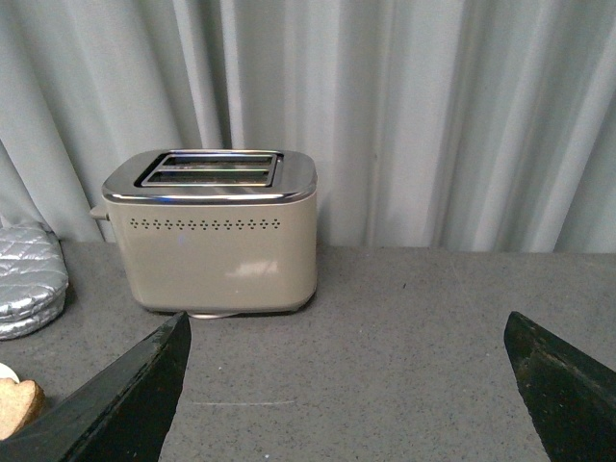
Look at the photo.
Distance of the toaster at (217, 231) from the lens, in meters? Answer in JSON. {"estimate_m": 0.428}
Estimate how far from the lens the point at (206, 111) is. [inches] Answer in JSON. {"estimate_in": 22.2}
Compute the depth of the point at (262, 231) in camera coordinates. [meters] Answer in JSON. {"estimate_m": 0.430}
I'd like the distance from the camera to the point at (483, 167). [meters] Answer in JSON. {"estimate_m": 0.603}
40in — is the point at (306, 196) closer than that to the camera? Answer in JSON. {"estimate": true}
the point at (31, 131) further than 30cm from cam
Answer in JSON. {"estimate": true}
